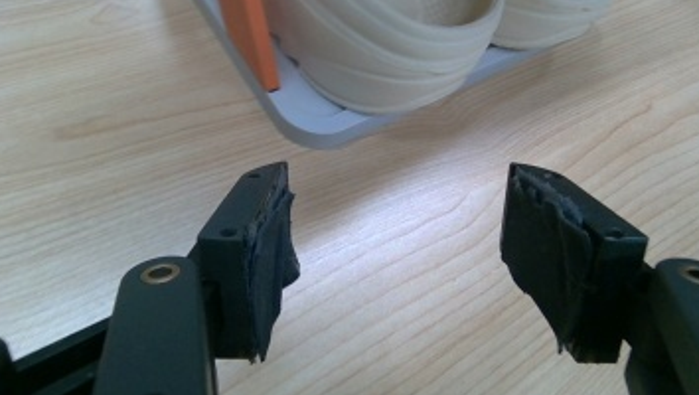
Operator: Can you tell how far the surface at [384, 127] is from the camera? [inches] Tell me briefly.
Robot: In this image, the depth of the surface at [384, 127] is roughly 8.2 inches.
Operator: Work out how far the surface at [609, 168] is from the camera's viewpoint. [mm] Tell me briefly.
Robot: Along the camera's viewing axis, the surface at [609, 168] is 231 millimeters out.
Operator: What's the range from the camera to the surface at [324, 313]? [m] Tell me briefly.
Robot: The surface at [324, 313] lies at roughly 0.165 meters from the camera.
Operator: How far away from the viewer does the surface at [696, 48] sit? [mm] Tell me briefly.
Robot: The surface at [696, 48] appears at a camera distance of 303 millimeters.
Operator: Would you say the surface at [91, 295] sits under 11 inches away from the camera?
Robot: yes
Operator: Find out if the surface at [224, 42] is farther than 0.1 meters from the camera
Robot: yes
